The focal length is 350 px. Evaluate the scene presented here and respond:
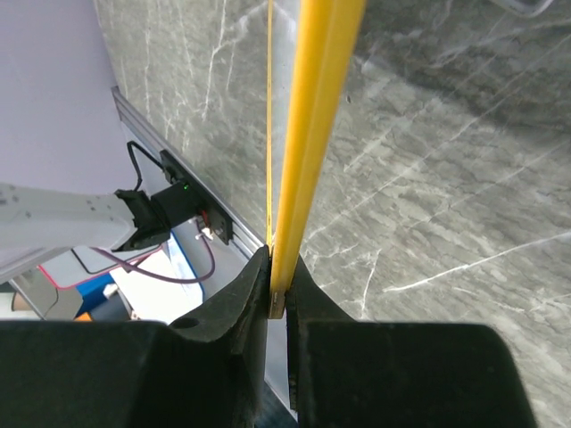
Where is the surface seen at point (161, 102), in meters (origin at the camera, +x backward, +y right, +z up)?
(-0.519, -0.194, 0.164)

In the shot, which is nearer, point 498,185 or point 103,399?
point 103,399

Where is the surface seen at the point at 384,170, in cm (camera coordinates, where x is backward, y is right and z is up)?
(-25.1, 6.6, 3.0)

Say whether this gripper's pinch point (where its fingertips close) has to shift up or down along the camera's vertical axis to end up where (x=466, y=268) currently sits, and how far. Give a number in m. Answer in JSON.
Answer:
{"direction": "down", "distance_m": 0.020}

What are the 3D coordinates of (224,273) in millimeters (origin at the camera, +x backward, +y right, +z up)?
(-687, -133, -120)

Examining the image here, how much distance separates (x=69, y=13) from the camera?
553 mm

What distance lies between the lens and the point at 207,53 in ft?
1.173

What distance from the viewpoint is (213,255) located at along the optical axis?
68.3 centimetres

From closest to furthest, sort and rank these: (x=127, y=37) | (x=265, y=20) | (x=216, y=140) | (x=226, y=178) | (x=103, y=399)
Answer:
(x=103, y=399) < (x=265, y=20) < (x=216, y=140) < (x=226, y=178) < (x=127, y=37)

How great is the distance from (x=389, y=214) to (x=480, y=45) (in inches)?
5.20

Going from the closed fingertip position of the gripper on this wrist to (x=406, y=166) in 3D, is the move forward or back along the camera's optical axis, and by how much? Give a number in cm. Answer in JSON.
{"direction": "forward", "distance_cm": 8.5}

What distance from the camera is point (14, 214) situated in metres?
0.340

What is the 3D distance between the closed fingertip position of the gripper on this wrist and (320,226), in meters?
0.204

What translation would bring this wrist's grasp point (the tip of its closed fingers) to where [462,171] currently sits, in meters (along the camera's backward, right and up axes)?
(-0.056, 0.105, 0.042)

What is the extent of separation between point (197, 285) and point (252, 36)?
62.9cm

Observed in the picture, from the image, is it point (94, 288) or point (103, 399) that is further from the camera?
point (94, 288)

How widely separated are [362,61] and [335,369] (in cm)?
22.3

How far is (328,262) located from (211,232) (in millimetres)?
293

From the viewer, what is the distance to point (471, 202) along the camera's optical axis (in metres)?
0.210

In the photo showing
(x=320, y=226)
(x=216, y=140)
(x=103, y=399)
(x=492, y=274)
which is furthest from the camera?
(x=216, y=140)

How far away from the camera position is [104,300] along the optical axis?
2.506 metres

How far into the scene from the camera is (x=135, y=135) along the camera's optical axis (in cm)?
70.2

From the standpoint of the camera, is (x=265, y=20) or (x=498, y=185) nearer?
(x=498, y=185)

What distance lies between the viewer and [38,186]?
0.703 metres

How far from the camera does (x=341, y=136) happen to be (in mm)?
267

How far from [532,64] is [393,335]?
0.571ft

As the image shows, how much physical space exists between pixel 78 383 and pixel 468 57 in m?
0.200
